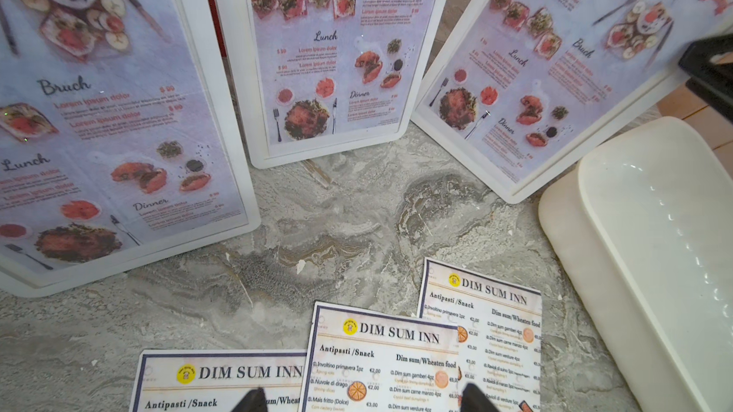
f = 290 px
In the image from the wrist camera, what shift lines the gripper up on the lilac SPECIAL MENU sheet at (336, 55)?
2.0 cm to the left and 10.0 cm up
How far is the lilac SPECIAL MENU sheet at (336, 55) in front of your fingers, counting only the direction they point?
19.4 cm
